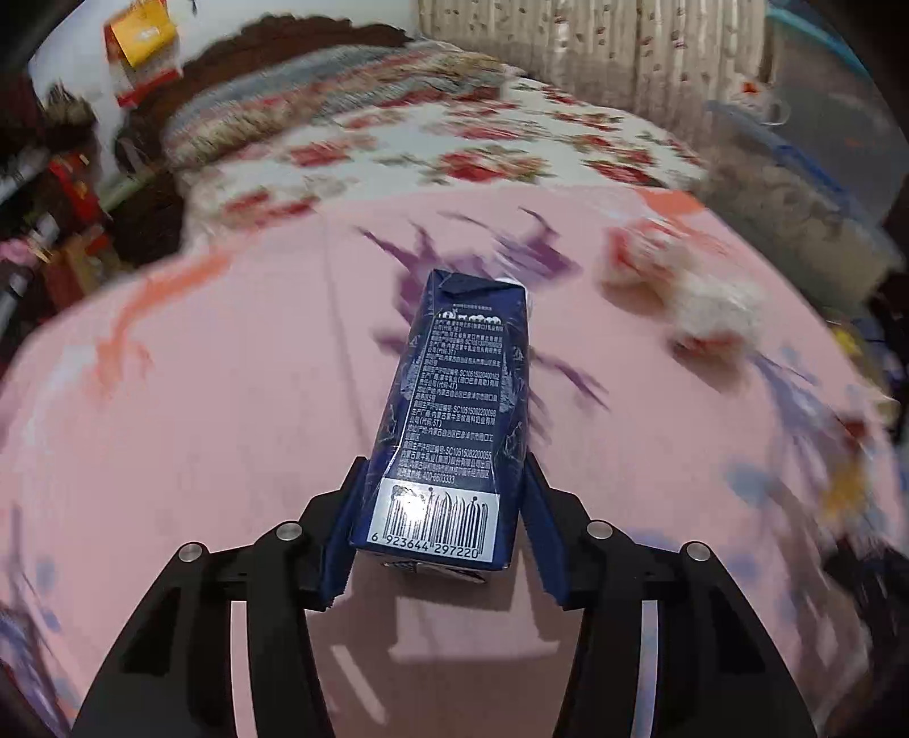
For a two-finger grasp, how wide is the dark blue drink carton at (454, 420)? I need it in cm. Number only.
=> 4.6
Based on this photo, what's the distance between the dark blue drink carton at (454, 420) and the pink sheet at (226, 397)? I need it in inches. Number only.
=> 5.6
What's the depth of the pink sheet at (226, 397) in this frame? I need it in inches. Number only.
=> 6.7
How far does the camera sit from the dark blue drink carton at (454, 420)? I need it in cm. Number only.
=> 10.6
